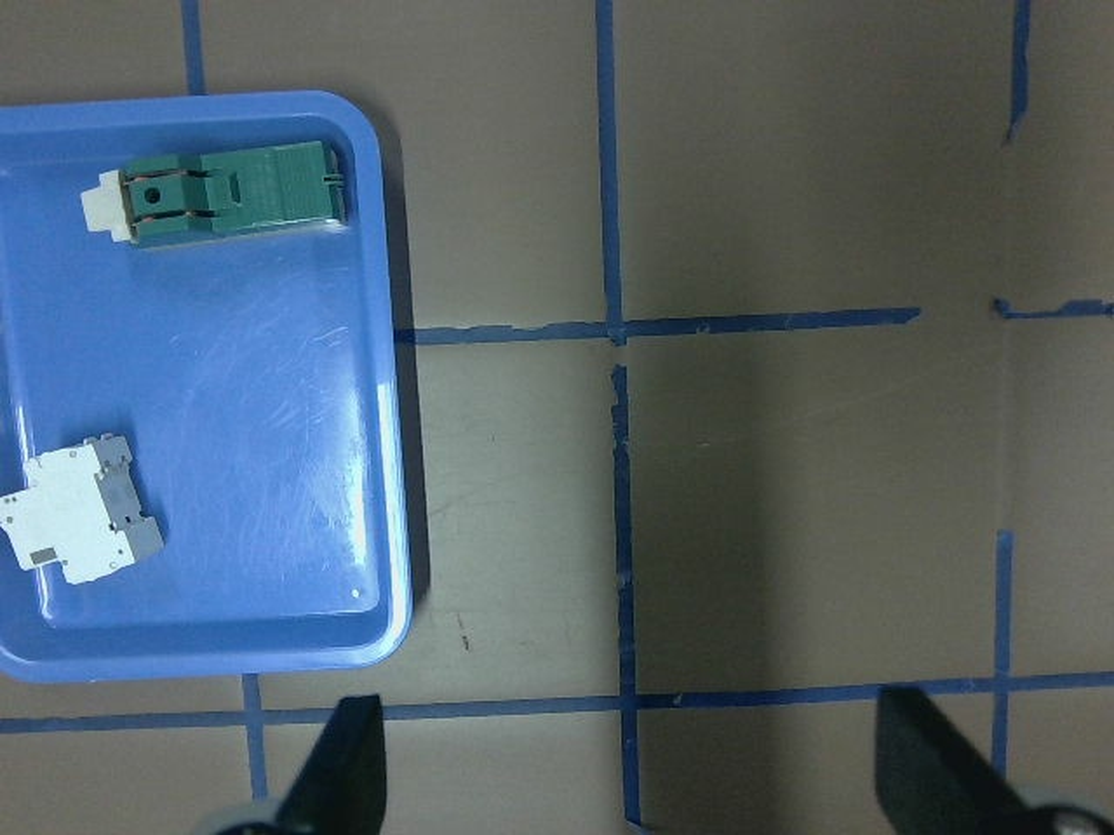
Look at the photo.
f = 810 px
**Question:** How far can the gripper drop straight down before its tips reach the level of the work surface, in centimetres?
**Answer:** 33.6

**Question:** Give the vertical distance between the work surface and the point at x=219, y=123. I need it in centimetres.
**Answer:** 2.6

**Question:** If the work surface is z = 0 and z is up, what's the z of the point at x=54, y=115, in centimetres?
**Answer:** 2.6

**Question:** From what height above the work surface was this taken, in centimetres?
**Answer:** 48.8

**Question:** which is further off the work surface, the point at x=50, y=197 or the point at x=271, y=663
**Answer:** point at x=271, y=663

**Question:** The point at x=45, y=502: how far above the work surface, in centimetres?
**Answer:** 3.7

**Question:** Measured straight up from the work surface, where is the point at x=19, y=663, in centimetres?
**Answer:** 2.7

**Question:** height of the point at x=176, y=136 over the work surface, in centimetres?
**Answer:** 1.8

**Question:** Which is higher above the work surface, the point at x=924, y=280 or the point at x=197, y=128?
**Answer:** point at x=197, y=128

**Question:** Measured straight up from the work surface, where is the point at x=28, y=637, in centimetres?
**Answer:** 1.6

